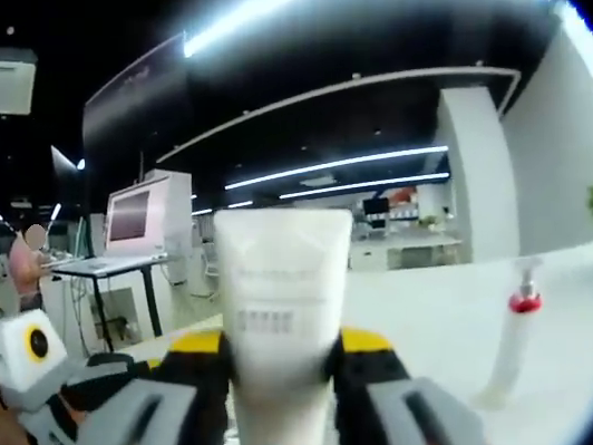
Roughly how far is the spot at pixel (x=115, y=206) from the spot at pixel (x=155, y=187) in the actual scene (centimeters)?
Answer: 22.6
Could you check which is nearer to the camera, the spot at pixel (x=115, y=206) or the spot at pixel (x=108, y=313)?
Answer: spot at pixel (x=115, y=206)
How far is the spot at pixel (x=391, y=264) located from the spot at pixel (x=108, y=313) (centimeters)?
Answer: 277.9
From the camera's point of view, is the spot at pixel (x=155, y=187) more than 100 cm away?
Answer: No.
Which is closer to where the photo was taken from, the spot at pixel (x=391, y=264) or the spot at pixel (x=397, y=182)?
Answer: spot at pixel (x=391, y=264)
How far is the spot at pixel (x=233, y=273) from where the picture was taken (centimeters)?
Answer: 8.8
